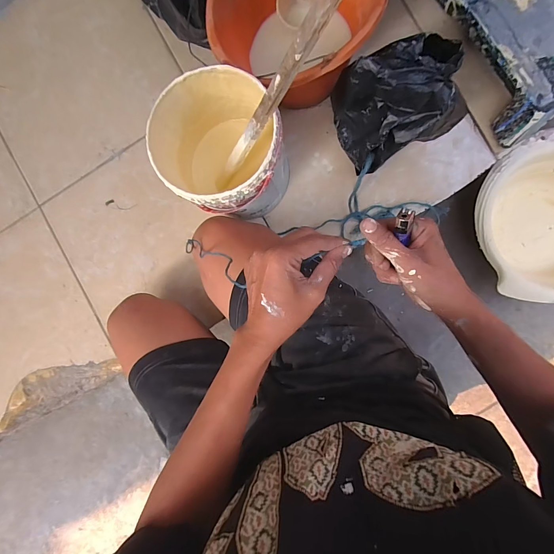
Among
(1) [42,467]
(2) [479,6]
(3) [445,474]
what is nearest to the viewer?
(3) [445,474]

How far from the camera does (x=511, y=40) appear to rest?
49.9 cm

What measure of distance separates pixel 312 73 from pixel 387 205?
0.25m

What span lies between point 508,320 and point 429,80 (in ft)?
1.76

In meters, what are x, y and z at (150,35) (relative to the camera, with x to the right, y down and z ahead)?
(-0.251, -0.481, 0.624)

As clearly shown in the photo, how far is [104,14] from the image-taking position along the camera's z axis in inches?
25.26

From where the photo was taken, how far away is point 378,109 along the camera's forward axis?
17.93 inches

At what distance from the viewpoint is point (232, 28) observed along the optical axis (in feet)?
1.71

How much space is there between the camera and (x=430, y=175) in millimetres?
555

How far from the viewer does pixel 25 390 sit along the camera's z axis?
2.257ft

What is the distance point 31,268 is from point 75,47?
18.51 inches

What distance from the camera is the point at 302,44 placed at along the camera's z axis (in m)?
0.31

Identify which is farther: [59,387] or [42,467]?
[42,467]

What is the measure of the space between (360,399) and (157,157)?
1.383ft

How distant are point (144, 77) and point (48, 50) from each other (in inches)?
8.94

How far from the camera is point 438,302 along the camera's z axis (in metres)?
0.30

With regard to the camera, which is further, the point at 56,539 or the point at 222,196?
the point at 56,539

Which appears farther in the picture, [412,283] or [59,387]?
[59,387]

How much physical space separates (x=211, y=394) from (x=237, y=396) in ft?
0.10

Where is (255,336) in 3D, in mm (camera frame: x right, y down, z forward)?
(-19, 54, 289)

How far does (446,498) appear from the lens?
0.20 m

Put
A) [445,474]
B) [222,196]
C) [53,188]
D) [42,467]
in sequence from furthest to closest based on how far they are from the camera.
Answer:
[42,467]
[53,188]
[222,196]
[445,474]

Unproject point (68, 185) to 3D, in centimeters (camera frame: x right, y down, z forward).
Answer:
(-43.8, -19.2, 66.1)
